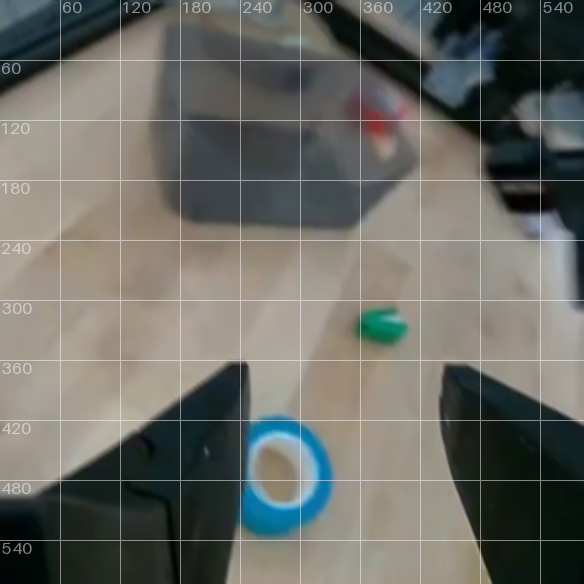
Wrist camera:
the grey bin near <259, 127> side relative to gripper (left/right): left
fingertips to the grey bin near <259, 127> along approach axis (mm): 435
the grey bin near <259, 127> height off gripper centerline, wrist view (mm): 19 up
